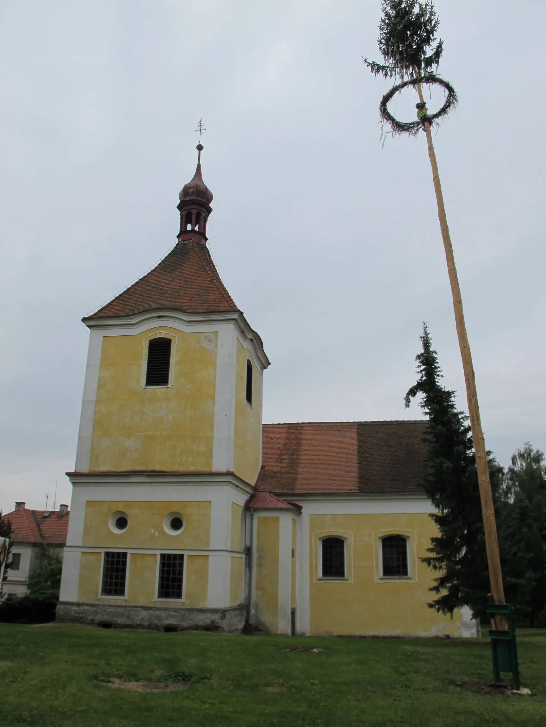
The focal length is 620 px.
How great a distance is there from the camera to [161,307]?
841 inches

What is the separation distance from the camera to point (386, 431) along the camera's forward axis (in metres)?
26.1

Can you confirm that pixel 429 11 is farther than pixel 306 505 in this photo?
No

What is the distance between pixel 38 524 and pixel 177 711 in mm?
43412

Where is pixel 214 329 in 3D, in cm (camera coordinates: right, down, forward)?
(-201, -116, 2106)

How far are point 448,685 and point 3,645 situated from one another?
8328 mm

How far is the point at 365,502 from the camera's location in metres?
23.0

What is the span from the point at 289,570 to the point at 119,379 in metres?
8.67

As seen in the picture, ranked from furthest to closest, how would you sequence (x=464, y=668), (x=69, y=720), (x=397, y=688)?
(x=464, y=668)
(x=397, y=688)
(x=69, y=720)

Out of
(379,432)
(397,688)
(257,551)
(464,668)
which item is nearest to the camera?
(397,688)

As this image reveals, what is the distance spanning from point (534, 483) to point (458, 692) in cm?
3358

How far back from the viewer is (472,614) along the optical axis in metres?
17.8

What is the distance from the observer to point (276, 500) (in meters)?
21.7

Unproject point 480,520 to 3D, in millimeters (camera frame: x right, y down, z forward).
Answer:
(5494, 4156, 16281)

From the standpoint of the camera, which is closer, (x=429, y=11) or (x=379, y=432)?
(x=429, y=11)

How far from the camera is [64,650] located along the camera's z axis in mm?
11898

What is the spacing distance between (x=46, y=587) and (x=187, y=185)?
72.0 feet

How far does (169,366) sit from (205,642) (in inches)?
376

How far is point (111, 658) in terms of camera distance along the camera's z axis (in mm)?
11227

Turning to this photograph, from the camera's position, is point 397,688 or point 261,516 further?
point 261,516

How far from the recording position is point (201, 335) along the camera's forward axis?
21.1m

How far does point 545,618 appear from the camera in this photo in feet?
106

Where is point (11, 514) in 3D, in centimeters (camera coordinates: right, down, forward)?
(-1982, 1147, 4666)
